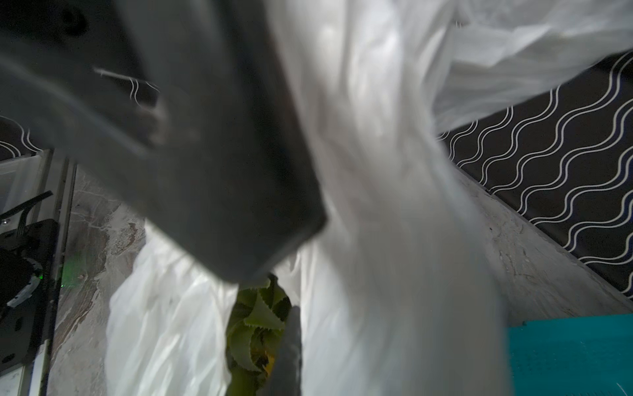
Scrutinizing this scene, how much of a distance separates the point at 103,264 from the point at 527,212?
0.742m

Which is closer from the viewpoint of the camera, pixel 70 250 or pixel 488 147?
pixel 70 250

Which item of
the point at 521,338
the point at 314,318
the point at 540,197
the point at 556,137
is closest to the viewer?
the point at 314,318

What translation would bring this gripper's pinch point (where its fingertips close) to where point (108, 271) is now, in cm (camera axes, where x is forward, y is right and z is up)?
(21.8, -28.2, -5.1)

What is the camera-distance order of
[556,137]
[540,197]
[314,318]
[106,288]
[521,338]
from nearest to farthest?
[314,318]
[521,338]
[106,288]
[556,137]
[540,197]

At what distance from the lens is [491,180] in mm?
472

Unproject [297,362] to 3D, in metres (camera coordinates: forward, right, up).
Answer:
(0.065, -0.003, -0.046)

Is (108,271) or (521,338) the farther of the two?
(108,271)

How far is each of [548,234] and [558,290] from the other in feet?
0.349

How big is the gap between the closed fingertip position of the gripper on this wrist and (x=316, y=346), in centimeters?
1.7

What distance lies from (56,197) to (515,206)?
85.7 cm

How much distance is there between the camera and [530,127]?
0.394m

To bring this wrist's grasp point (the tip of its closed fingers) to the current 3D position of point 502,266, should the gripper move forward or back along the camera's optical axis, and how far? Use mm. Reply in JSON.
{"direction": "forward", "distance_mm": 261}

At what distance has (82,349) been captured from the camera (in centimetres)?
25.9

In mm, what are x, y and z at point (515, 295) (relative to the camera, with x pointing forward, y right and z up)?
(329, 309, -140)

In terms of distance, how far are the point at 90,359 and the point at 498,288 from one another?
1.790ft

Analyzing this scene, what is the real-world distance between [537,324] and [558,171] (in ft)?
1.065

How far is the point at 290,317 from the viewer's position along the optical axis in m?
0.085

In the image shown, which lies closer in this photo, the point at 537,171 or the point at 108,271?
the point at 108,271

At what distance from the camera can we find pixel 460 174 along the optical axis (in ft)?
1.586

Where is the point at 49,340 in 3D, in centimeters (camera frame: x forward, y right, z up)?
(26.4, -30.7, -16.2)

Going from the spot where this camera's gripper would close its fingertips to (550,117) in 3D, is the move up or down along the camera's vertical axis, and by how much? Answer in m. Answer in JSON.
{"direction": "up", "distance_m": 0.171}

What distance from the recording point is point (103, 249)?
33.1cm

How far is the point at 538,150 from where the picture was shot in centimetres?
39.6

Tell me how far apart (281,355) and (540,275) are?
0.479m

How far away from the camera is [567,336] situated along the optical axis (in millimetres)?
200

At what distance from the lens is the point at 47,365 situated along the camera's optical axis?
0.249m
